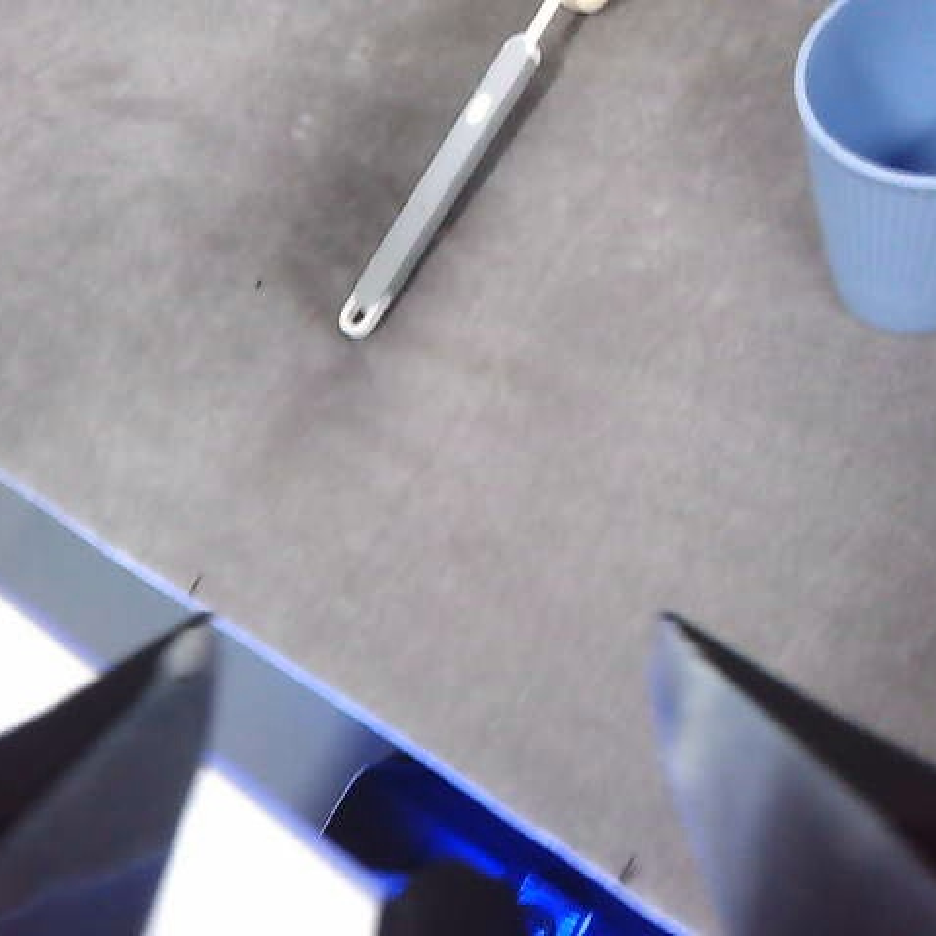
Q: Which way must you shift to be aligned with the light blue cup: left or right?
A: Right
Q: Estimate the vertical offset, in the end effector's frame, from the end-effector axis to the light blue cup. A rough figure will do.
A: 82 millimeters up
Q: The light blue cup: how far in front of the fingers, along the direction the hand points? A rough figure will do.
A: About 204 millimeters
